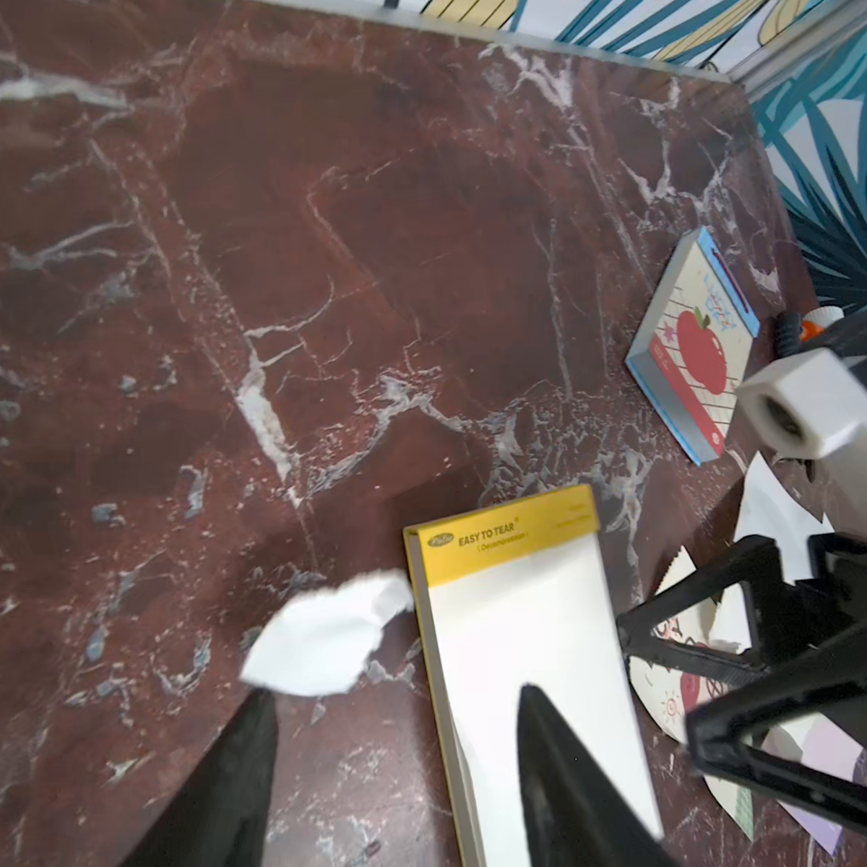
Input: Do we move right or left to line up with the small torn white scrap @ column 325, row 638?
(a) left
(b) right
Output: a
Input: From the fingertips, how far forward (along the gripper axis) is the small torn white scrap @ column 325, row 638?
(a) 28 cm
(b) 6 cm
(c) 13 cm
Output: b
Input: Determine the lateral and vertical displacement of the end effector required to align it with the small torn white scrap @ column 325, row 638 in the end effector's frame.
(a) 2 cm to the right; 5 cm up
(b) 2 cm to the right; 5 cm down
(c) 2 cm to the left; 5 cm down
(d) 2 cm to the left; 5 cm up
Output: c
